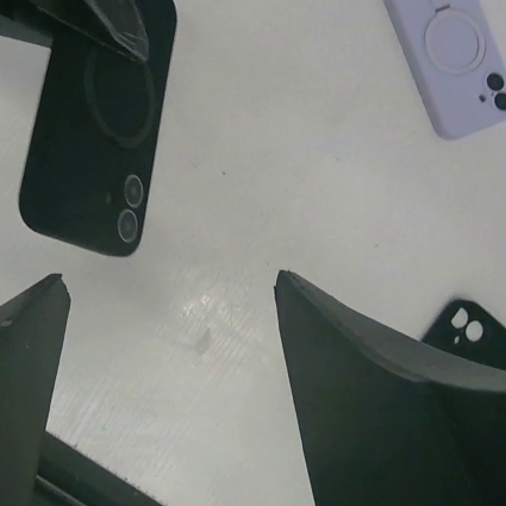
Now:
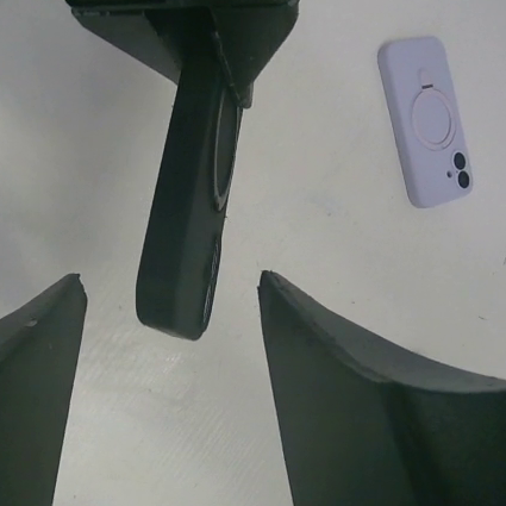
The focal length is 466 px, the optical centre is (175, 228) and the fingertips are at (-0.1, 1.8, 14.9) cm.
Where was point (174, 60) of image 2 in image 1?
[42, 33]
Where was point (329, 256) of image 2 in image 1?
[342, 201]
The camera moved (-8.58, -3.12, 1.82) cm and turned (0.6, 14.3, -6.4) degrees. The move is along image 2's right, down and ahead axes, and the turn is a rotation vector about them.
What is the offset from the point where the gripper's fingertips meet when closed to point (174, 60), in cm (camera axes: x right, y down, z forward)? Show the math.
Match in image 1: (42, 33)
Lens distortion: small
With the camera's turn undone = (42, 33) rotated by (-0.6, -14.3, 6.4) degrees = (-69, -3)
Disparity in x = -69 − 174 = -243 px
Pixels from centre = -69 − 175 = -244 px
Depth = (focal length × move right − pixels from centre × move ahead) ÷ disparity = (466 × (-8.58) − (-244) × 1.82) ÷ (-243) = (-3998.28 − (-444.08)) ÷ (-243) = -3554.2 ÷ (-243) = 14.6 cm
Right of the camera = (x − centre x) × depth ÷ focal length = (174 − 175) × 14.6 ÷ 466 = 0.0 cm
Down from the camera = (y − centre y) × depth ÷ focal length = (60 − 228) × 14.6 ÷ 466 = -5.3 cm
From the fingertips = (right, down, depth) − fingertips = (0.0, -5.3, 14.6) − (-0.1, 1.8, 14.9) = (0.1, -7.1, -0.3) cm
Between the fingers? no
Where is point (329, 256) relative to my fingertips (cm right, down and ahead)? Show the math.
Match in image 1: (342, 201)
Lens distortion: small
With the camera's turn undone = (342, 201) rotated by (-0.6, -14.3, 6.4) degrees = (221, 219)
Disparity in x = 221 − 329 = -108 px
Pixels from centre = 221 − 175 = 46 px
Depth = (focal length × move right − pixels from centre × move ahead) ÷ disparity = (466 × (-8.58) − 46 × 1.82) ÷ (-108) = (-3998.28 − 83.72) ÷ (-108) = -4082 ÷ (-108) = 37.8 cm
Right of the camera = (x − centre x) × depth ÷ focal length = (329 − 175) × 37.8 ÷ 466 = 12.5 cm
Down from the camera = (y − centre y) × depth ÷ focal length = (256 − 228) × 37.8 ÷ 466 = 2.3 cm
From the fingertips = (right, down, depth) − fingertips = (12.5, 2.3, 37.8) − (-0.1, 1.8, 14.9) = (12.6, 0.5, 22.9) cm
Between the fingers? no
